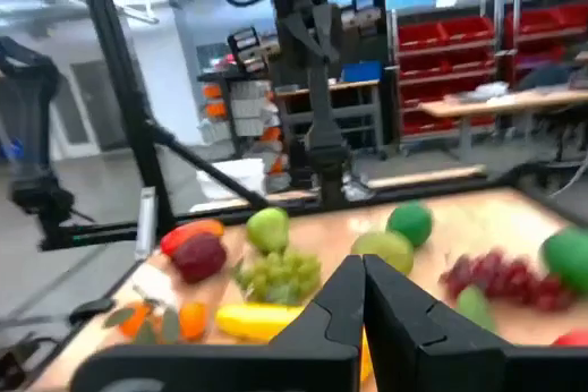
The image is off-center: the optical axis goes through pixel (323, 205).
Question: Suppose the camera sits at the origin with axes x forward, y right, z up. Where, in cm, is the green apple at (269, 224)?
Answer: (60.2, -9.1, -3.1)

